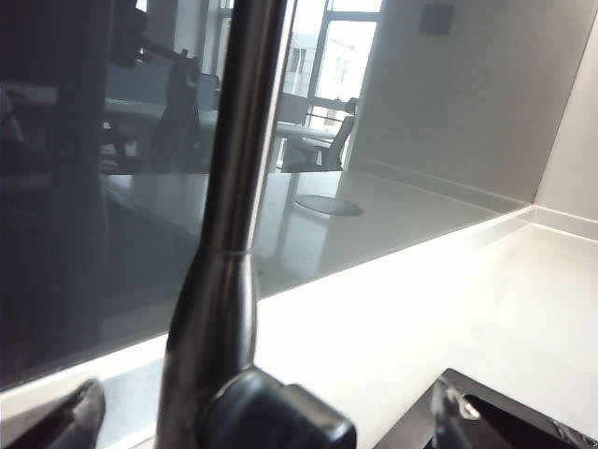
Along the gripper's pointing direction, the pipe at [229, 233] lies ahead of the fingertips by 8.9 cm.
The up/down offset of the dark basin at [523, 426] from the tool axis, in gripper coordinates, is 22.3 cm down.
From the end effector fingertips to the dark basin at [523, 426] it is 32.5 cm.
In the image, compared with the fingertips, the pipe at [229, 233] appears higher.
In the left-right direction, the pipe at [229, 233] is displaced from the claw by 2.4 cm to the left.
